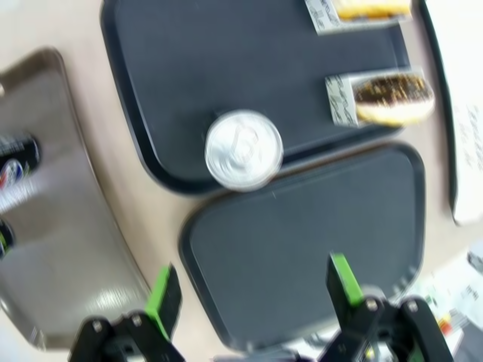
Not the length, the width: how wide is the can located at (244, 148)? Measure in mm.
51mm

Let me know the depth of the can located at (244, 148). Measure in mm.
175mm

